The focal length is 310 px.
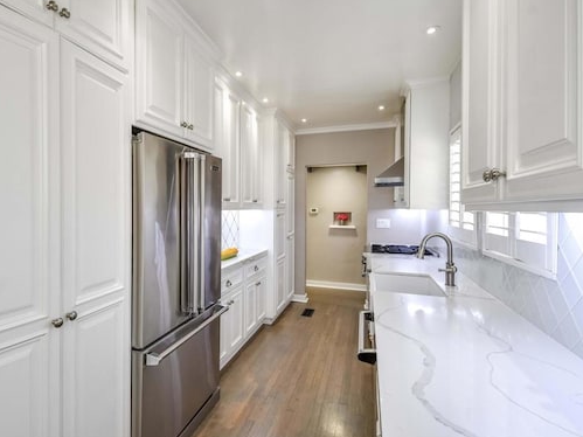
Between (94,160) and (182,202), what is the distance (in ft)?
1.81

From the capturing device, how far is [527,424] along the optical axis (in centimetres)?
74

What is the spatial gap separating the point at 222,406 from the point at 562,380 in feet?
6.41

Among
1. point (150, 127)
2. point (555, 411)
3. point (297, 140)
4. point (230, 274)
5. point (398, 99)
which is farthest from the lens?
point (297, 140)

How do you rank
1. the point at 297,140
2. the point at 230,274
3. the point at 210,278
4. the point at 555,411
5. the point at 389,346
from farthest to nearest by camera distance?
the point at 297,140
the point at 230,274
the point at 210,278
the point at 389,346
the point at 555,411

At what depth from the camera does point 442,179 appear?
2861mm

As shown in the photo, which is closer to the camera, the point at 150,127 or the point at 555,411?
the point at 555,411

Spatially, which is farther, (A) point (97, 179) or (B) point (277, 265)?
(B) point (277, 265)

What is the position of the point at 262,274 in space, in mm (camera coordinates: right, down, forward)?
(-347, 619, 3478)

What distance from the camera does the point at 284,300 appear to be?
13.7 feet

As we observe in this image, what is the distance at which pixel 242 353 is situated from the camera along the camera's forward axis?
3.00 metres

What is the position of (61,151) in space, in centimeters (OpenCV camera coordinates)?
(-83, -24, 103)

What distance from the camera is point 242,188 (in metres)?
2.88

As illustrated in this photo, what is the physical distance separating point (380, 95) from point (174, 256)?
2641mm

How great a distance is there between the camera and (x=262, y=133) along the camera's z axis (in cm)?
354

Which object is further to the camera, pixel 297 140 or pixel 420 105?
pixel 297 140

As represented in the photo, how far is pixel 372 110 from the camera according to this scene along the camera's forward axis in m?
3.74

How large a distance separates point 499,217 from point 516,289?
1.40 ft

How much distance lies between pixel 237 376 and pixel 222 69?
100 inches

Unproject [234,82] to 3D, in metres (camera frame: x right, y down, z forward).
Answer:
(-0.53, -1.23, 2.70)

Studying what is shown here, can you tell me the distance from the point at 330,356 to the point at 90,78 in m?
2.92

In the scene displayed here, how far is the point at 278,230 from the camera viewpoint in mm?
3827

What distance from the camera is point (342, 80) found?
2.80m
